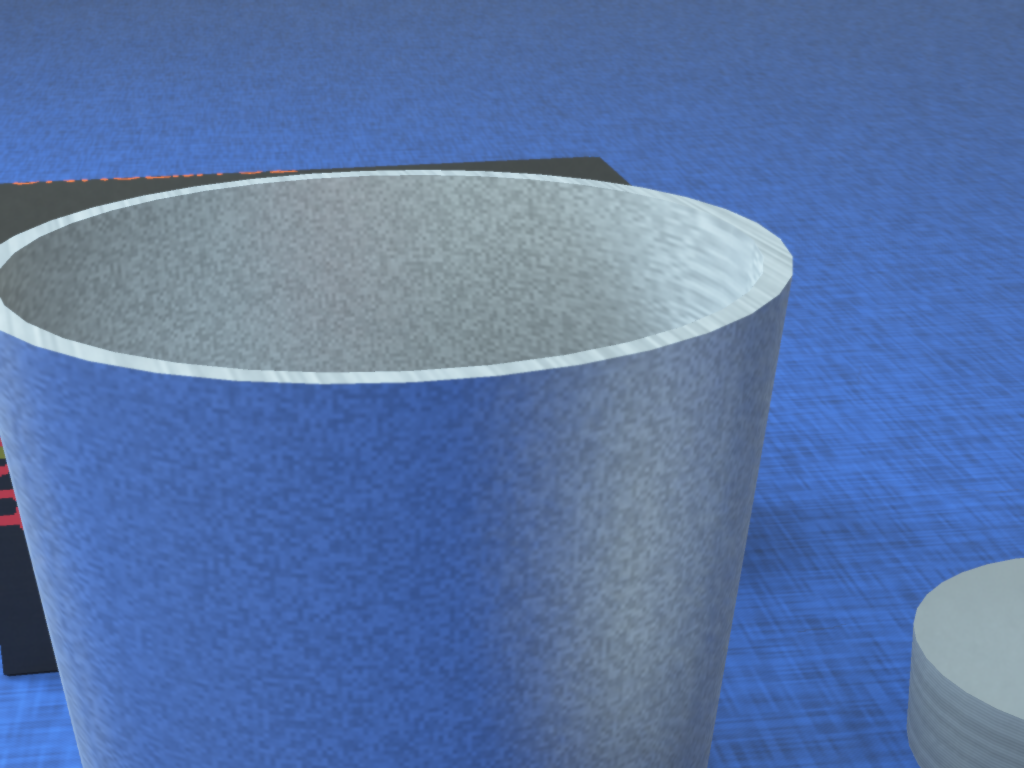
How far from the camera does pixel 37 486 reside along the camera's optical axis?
6.87 inches

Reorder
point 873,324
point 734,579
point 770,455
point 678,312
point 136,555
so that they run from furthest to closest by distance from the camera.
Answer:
point 873,324 > point 770,455 > point 678,312 > point 734,579 > point 136,555

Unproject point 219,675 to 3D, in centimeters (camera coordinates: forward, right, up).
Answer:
(16.8, -2.7, -2.7)

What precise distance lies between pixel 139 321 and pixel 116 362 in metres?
0.06

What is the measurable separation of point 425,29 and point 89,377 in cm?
98.2

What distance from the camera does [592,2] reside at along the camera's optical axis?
4.063 feet

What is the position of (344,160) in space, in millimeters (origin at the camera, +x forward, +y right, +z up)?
(745, -68, 91)

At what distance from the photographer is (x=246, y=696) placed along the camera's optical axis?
16.8 cm

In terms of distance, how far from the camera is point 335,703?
0.17 meters

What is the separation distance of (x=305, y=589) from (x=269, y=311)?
0.245ft

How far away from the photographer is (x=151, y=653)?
17.1cm

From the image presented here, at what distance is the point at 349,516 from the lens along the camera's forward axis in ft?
0.52

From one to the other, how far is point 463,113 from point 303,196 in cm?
62.3

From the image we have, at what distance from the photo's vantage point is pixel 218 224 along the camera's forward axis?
0.23 m

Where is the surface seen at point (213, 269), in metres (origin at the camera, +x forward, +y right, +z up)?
(0.225, -0.037, 0.014)

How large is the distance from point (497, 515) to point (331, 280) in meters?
0.08

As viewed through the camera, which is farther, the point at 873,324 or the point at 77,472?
the point at 873,324

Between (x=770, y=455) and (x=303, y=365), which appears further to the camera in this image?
(x=770, y=455)

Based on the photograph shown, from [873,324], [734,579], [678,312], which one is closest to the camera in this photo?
[734,579]

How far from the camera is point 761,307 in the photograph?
0.568 ft

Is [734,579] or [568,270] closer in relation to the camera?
[734,579]

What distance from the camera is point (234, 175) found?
359mm
